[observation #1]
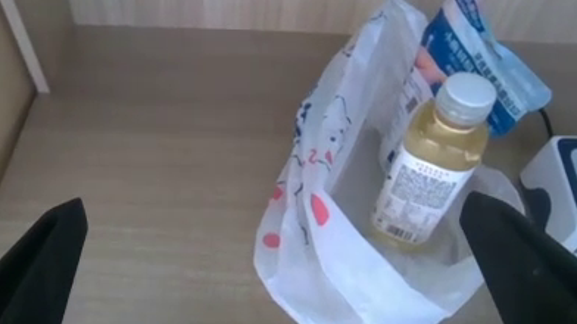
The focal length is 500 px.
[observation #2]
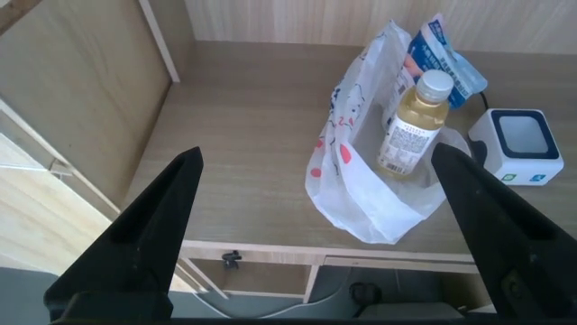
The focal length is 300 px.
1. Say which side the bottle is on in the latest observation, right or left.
right
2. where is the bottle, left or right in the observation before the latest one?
right
